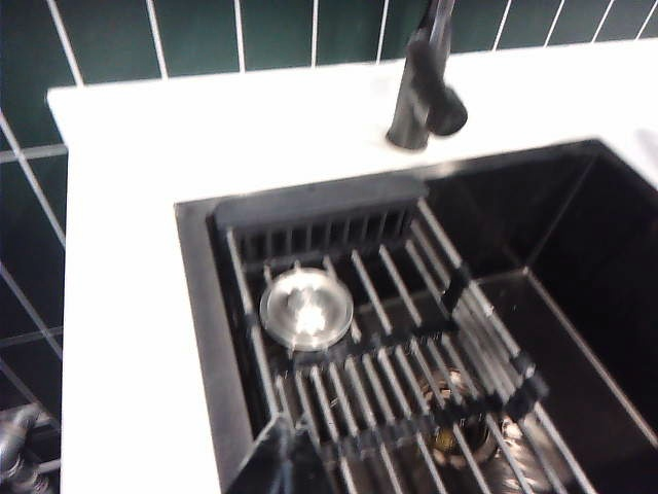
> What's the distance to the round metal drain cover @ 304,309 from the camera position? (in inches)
16.9
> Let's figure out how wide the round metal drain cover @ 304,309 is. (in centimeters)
8.6
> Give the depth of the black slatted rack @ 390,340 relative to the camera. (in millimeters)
431
